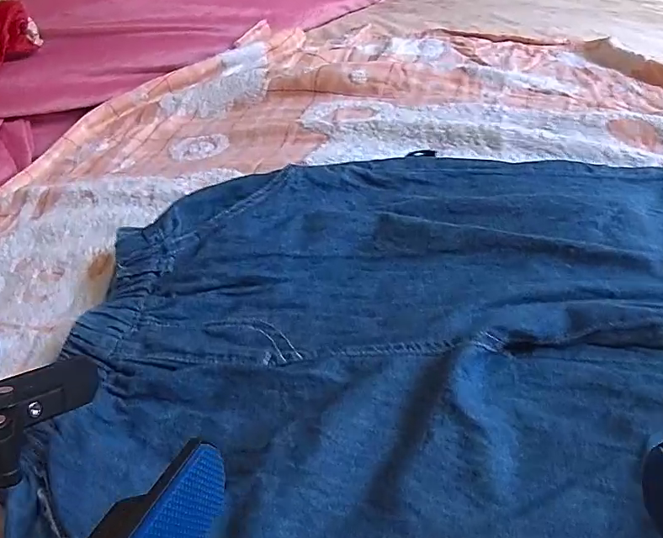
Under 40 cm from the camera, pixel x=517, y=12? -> no
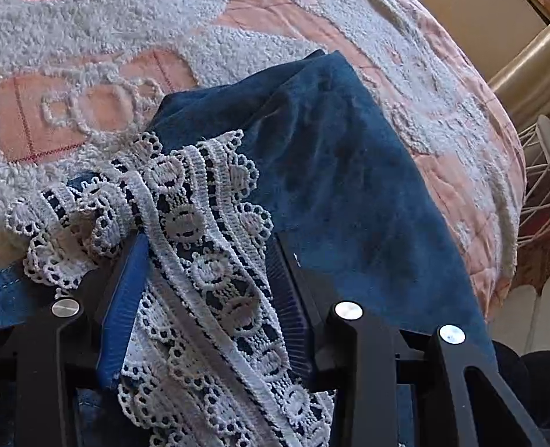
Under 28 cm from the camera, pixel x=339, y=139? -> yes
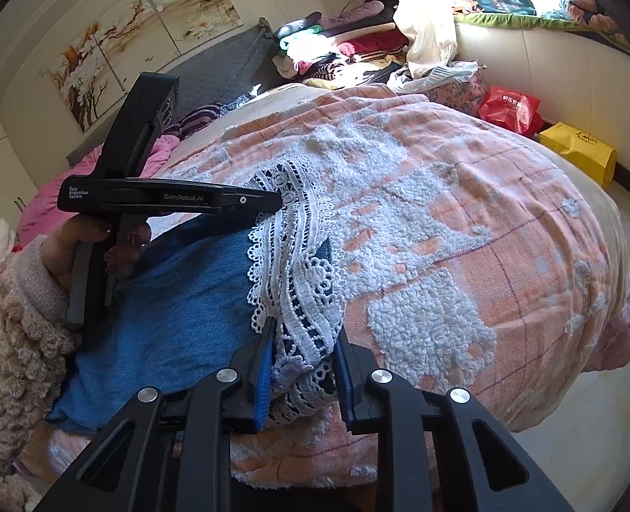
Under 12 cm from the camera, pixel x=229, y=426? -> yes
